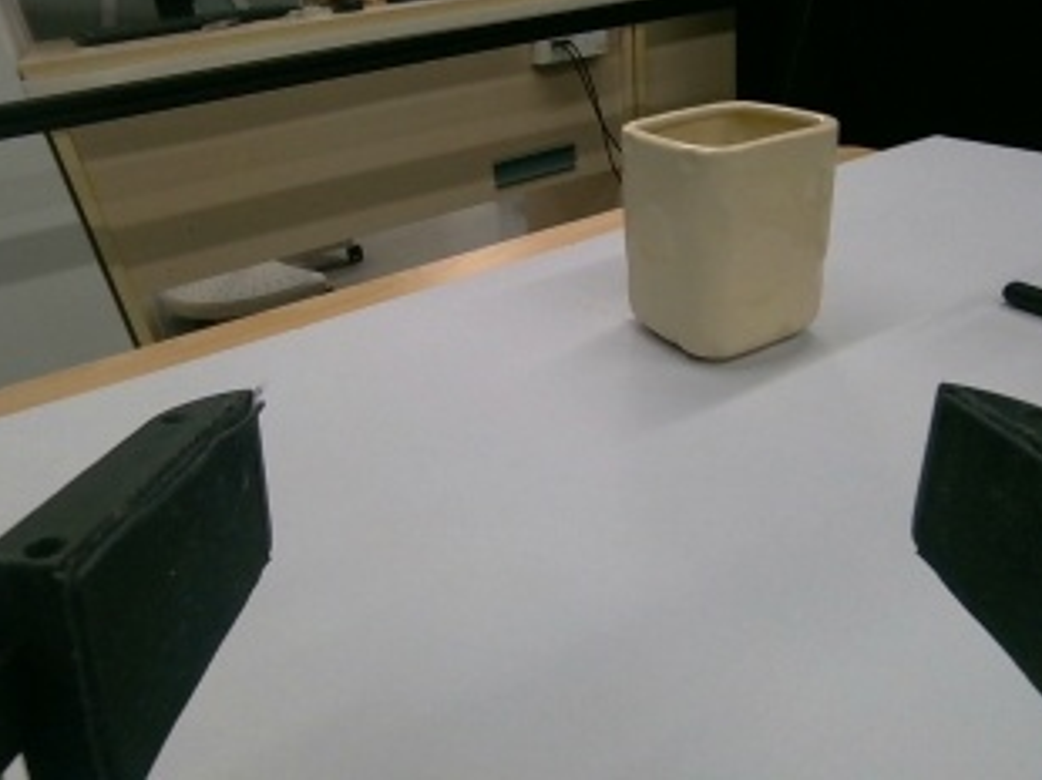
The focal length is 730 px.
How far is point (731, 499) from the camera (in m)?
0.28
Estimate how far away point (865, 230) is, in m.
0.50
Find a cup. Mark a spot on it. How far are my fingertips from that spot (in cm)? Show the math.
Where the fingertips would meet: pixel (577, 424), depth ≈ 11.4 cm
Cup: pixel (727, 226), depth ≈ 32.3 cm
Forward = object depth − fingertip depth = 32.3 − 11.4 = 20.9 cm
Right of the fingertips ≈ 8.4 cm
Down from the fingertips ≈ -7.4 cm
Distance = √(forward² + right² + down²) = √(20.9² + 8.4² + (-7.4)²) = 23.7 cm
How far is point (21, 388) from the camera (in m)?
0.48
